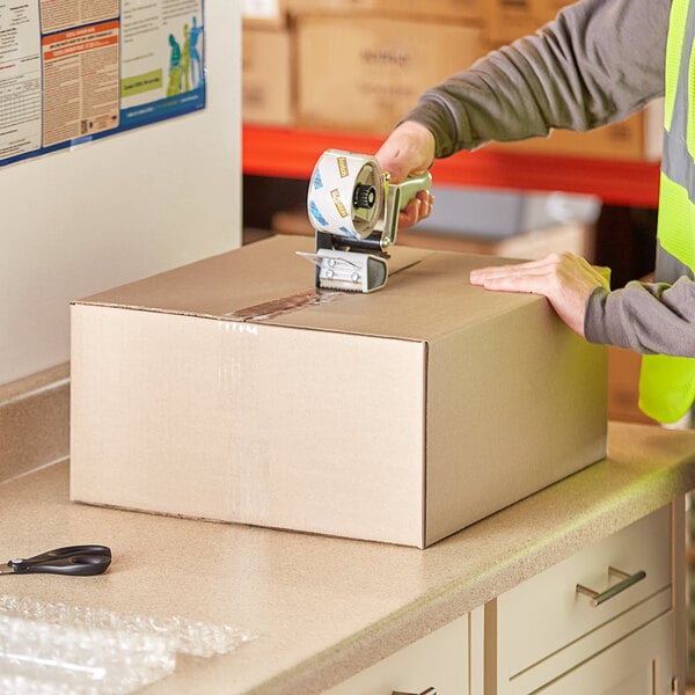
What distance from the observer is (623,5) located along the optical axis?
2.91 m

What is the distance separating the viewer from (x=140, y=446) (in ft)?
8.11

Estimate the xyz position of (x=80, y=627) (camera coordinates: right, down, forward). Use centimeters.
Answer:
(-22, 23, 206)

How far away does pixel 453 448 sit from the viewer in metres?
2.32

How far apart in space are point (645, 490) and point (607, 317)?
0.26 m

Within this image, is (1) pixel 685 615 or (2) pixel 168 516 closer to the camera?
(2) pixel 168 516

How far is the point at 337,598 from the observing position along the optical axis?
215cm

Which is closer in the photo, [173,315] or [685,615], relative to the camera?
[173,315]

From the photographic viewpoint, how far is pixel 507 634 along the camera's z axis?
7.95 feet

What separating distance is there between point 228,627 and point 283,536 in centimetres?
34

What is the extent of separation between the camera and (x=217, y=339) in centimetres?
236

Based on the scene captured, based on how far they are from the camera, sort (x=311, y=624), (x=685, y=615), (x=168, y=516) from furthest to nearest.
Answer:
1. (x=685, y=615)
2. (x=168, y=516)
3. (x=311, y=624)

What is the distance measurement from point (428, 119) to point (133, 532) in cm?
72

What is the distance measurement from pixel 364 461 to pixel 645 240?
340 cm

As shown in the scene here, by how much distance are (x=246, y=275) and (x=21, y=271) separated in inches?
11.5

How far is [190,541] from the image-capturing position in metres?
2.38

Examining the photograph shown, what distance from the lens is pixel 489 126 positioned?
302 centimetres

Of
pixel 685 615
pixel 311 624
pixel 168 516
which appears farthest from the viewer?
pixel 685 615

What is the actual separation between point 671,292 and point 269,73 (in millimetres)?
3111

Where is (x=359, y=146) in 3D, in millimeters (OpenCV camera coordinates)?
(27, -439, 5442)

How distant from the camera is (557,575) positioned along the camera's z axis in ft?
8.26

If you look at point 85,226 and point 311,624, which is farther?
point 85,226

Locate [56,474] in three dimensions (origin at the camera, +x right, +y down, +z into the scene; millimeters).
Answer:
(-321, 140, 2743)
